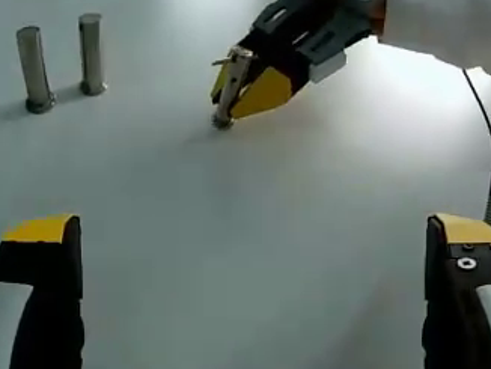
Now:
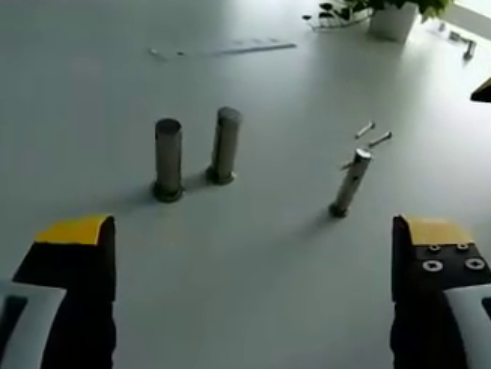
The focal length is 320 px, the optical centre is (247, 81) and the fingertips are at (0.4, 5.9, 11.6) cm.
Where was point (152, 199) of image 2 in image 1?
[25, 111]
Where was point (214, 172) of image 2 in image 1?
[85, 84]
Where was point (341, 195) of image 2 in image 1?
[218, 97]
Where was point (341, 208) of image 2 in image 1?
[224, 119]
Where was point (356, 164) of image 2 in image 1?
[232, 64]
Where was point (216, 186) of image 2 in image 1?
[87, 96]
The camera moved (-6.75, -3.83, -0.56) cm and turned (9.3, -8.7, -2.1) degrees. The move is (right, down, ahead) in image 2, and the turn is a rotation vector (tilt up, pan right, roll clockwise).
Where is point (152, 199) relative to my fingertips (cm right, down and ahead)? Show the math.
Same point in image 1: (25, 111)
Lens distortion: too large to triangulate
Depth ≈ 23.1 cm
Right of the camera ≈ -7.5 cm
Down from the camera ≈ 9.2 cm
From the fingertips = (right, down, depth) - fingertips = (-7.5, 9.2, 23.1) - (0.4, 5.9, 11.6) = (-7.9, 3.3, 11.5) cm
Between the fingers? no
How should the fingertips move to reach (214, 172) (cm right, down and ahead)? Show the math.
Same point in image 1: (85, 84)
Lens distortion: too large to triangulate
Depth ≈ 26.3 cm
Right of the camera ≈ -2.8 cm
Down from the camera ≈ 7.7 cm
From the fingertips = (right, down, depth) - fingertips = (-2.8, 7.7, 26.3) - (0.4, 5.9, 11.6) = (-3.2, 1.8, 14.7) cm
Between the fingers? no
